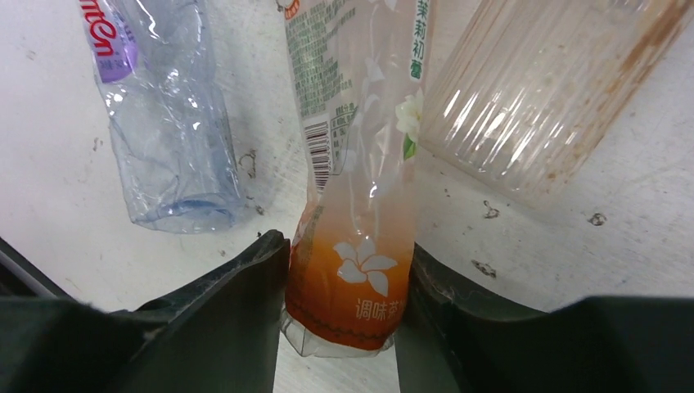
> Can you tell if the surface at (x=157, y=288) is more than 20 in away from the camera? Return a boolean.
false
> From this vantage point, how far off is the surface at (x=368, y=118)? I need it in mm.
98 mm
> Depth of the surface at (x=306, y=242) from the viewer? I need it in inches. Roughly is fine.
4 in
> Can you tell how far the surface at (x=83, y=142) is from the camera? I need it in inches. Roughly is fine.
9 in
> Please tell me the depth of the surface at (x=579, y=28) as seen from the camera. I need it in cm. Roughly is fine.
9 cm
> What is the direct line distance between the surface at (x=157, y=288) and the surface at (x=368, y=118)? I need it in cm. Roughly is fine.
18 cm
